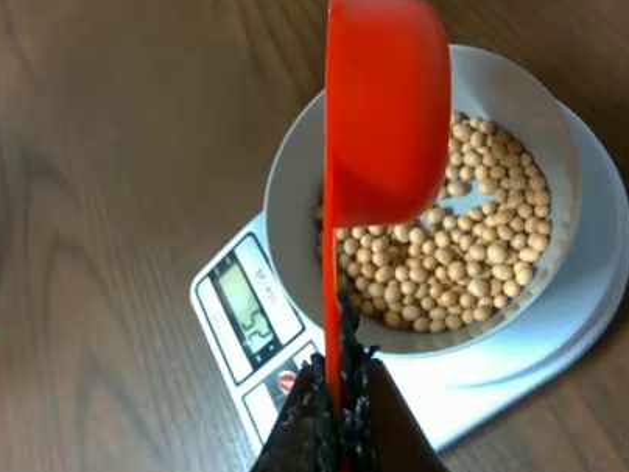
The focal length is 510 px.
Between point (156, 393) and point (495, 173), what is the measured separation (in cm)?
24.4

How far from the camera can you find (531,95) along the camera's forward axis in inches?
6.90

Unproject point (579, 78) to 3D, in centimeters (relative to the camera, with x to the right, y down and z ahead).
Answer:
(13.1, -7.8, 24.3)

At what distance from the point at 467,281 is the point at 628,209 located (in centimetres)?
7.1

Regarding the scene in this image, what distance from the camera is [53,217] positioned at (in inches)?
16.42

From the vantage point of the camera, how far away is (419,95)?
11.1 centimetres

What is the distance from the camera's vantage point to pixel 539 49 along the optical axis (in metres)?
0.257

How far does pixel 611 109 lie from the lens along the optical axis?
0.764ft

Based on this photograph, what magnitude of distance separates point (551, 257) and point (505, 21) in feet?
0.530

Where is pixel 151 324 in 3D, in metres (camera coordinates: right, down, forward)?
(-0.107, 0.058, 0.338)

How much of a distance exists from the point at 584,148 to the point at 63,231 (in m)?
0.374

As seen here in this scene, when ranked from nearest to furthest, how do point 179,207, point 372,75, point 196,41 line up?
point 372,75
point 179,207
point 196,41

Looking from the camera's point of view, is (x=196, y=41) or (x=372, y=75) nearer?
(x=372, y=75)

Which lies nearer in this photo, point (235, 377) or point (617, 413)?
point (617, 413)

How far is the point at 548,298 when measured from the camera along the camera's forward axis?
19.0 cm

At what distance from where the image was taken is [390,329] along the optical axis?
20.6 cm

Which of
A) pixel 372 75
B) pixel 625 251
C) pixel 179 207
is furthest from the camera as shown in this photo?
pixel 179 207

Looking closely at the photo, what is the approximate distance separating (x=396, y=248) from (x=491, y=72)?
7.9 centimetres

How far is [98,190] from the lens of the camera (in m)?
0.398

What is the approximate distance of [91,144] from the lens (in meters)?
0.417

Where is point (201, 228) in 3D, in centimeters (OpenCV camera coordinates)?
(-7.5, -0.5, 33.7)

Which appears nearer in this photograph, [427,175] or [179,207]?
[427,175]

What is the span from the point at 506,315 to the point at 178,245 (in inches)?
9.15
